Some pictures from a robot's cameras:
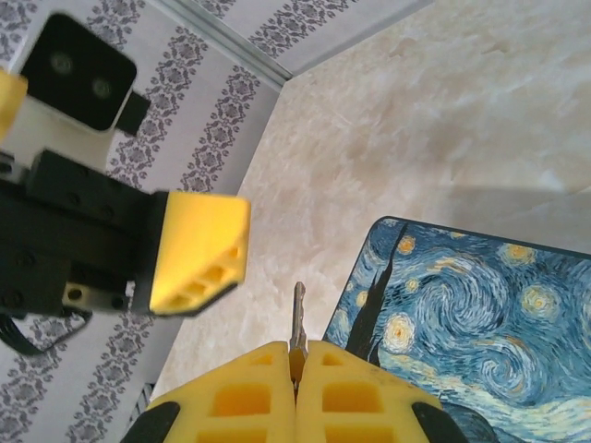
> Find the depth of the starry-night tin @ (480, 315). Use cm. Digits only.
17.6
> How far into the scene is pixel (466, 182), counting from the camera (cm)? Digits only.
30.5
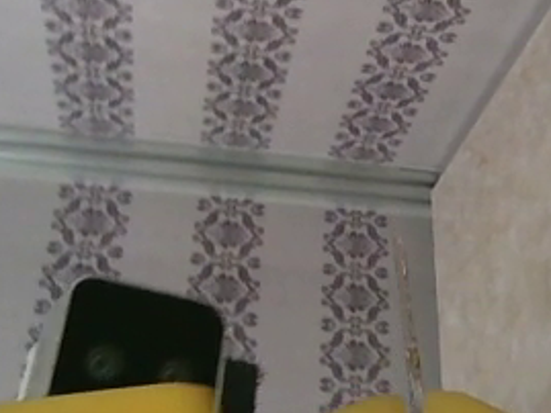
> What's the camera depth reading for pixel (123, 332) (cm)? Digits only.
21.6
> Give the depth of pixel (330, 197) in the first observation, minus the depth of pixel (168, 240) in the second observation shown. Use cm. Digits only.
-37.5
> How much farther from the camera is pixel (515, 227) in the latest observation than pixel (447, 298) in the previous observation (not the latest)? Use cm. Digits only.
40.2
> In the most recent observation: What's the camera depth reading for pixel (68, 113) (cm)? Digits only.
81.4
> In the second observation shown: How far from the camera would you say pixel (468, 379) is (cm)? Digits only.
67.5
